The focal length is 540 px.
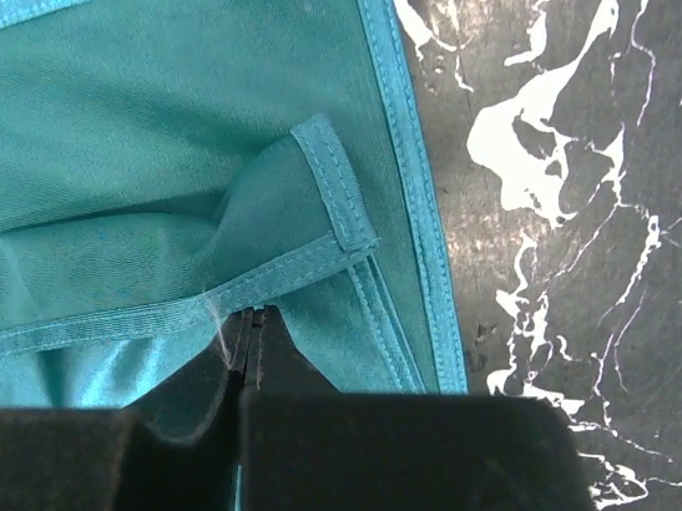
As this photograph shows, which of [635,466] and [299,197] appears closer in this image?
[299,197]

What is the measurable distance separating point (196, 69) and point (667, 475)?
199mm

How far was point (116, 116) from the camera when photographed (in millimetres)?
154

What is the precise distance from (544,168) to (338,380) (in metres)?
0.088

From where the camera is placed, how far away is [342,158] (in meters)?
0.150

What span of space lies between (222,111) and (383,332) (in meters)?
0.082

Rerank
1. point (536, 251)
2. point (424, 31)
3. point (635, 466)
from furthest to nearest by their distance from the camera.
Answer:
point (635, 466), point (536, 251), point (424, 31)

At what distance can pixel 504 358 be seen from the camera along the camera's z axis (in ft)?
0.582

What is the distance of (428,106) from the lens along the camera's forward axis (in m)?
0.150

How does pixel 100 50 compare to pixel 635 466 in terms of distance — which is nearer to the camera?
pixel 100 50

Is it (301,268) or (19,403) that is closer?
(301,268)

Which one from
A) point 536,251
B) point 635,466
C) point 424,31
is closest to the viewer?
point 424,31

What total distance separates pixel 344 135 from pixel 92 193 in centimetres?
8.1

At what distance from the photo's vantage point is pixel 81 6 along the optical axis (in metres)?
0.143

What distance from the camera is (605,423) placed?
185mm

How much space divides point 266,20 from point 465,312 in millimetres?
104

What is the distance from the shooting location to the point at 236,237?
15.8 cm

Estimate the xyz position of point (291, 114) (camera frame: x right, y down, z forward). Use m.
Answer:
(-0.014, -0.040, 0.152)

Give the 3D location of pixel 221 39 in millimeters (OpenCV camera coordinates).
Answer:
(-33, -60, 145)

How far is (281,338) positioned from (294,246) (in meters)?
0.047

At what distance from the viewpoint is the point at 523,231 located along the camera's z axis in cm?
16.2

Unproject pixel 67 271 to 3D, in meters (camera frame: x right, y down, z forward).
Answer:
(-0.089, 0.005, 0.168)

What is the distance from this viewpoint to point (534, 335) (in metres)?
0.174
